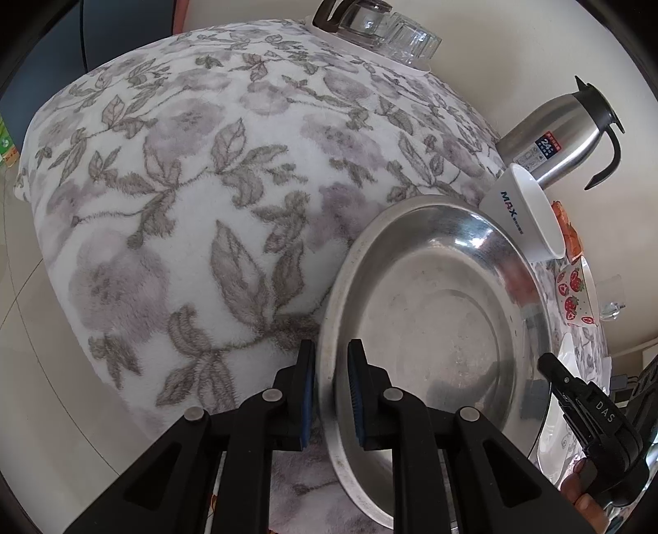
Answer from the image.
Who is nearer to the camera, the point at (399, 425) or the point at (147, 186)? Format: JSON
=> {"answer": "point at (399, 425)"}
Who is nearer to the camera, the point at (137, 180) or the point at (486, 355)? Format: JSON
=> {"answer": "point at (137, 180)"}
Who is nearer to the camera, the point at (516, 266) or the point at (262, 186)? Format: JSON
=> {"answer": "point at (262, 186)"}
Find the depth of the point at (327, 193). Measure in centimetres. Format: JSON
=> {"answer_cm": 16.2}
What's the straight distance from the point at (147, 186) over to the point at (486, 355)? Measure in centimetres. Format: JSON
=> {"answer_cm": 27.6}
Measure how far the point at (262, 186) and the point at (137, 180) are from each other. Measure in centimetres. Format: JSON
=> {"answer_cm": 8.6}
